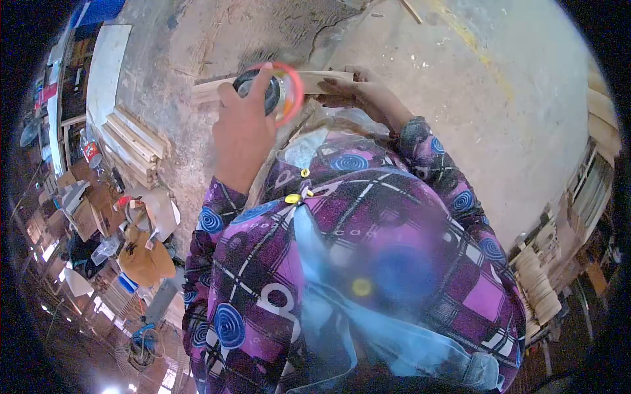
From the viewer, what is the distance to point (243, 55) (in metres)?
0.286

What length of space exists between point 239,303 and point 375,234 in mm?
120

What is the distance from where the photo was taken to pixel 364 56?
0.898 metres

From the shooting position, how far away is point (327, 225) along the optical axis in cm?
14.7

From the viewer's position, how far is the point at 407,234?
0.134 meters

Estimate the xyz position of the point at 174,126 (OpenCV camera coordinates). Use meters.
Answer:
(-0.364, -0.185, 0.382)

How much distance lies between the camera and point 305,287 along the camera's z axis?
0.130 m

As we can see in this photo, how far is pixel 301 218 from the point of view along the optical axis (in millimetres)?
159

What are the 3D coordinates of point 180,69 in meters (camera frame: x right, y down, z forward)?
(-0.313, -0.294, 0.297)

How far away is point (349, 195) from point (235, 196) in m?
0.150

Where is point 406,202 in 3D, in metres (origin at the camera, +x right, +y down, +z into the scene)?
(0.067, 0.001, 0.146)

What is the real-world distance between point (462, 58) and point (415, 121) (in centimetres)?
121.0

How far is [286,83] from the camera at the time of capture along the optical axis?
0.907 feet

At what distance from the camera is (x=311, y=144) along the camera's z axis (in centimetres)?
29.3

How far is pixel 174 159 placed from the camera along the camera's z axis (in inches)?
16.90

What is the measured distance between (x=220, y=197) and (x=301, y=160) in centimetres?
12.1

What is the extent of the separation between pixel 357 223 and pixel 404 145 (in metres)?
0.188
